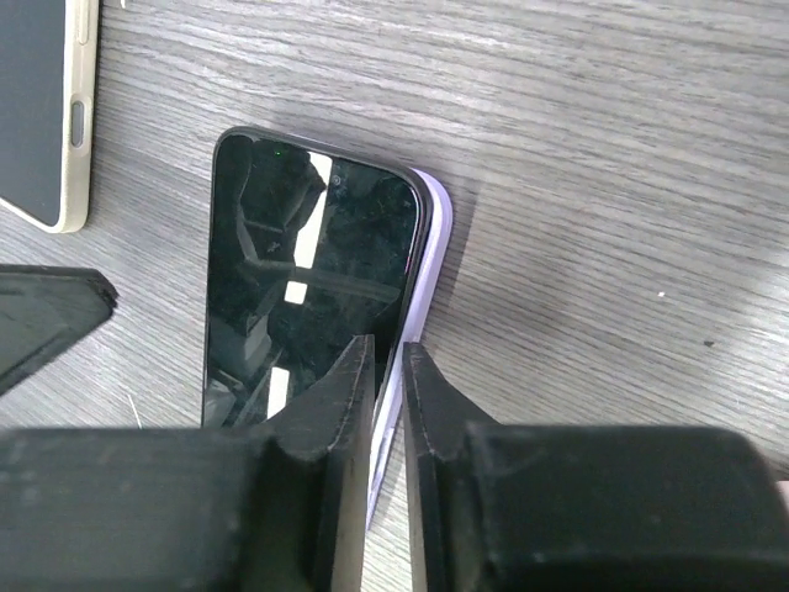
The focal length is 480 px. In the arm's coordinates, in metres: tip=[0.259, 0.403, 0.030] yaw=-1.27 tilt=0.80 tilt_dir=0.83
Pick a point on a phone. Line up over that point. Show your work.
Phone: pixel (51, 36)
Going straight down, the gripper lands at: (387, 353)
Offset right in the picture ≈ -0.149 m
Offset up in the picture ≈ 0.109 m
Picture right, in the arm's axes = (cos(yaw), sin(yaw)) = (cos(-1.27), sin(-1.27)) = (0.296, -0.955)
Picture up, in the arm's axes = (-sin(yaw), cos(yaw)) = (0.955, 0.296)
Move = offset right × picture right + offset up × picture up = -0.149 × (0.296, -0.955) + 0.109 × (0.955, 0.296) = (0.060, 0.175) m
New position = tip + move = (0.259, 0.403) + (0.060, 0.175) = (0.319, 0.578) m
Length of the move = √(0.060² + 0.175²) = 0.185 m
Lined up before the move (within 0.02 m)? 0.185 ≥ 0.02, so no
